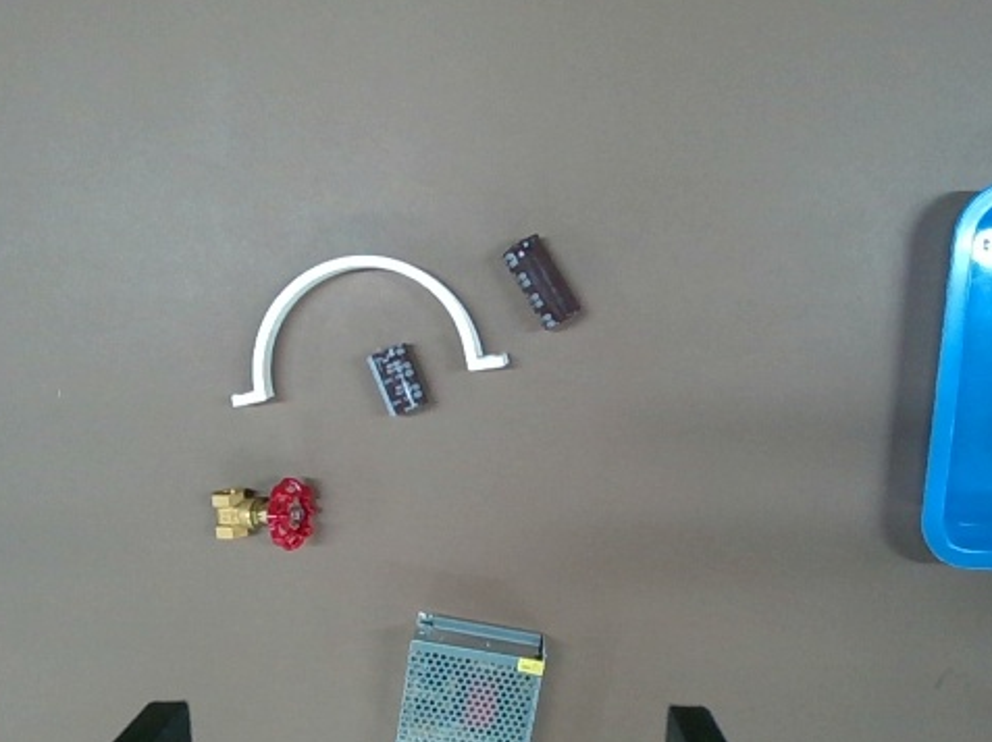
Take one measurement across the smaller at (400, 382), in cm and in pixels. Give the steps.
True size: about 4.8 cm
Edges: (387, 347), (411, 412)
Apparent size = sqrt((411 - 387)^2 + (412 - 347)^2) = 69 px
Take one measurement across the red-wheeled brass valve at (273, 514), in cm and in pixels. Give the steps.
True size: about 7.2 cm
Edges: (217, 514), (315, 514)
Apparent size = 315 - 217 = 98 px
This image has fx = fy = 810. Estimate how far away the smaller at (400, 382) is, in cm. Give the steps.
Distance from the camera = focal length * true size / apparent size = 810 * 4.8 / 69 = 56.3 cm
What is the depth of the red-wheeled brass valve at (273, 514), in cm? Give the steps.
Distance from the camera = focal length * true size / apparent size = 810 * 7.2 / 98 = 59.5 cm
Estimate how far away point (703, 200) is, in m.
0.561
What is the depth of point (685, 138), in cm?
55.5
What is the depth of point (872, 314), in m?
0.568
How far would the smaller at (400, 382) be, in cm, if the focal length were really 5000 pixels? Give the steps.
Distance from the camera = focal length * true size / apparent size = 5000 * 4.8 / 69 = 347.8 cm
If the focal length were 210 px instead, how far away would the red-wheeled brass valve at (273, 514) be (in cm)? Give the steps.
Distance from the camera = focal length * true size / apparent size = 210 * 7.2 / 98 = 15.4 cm
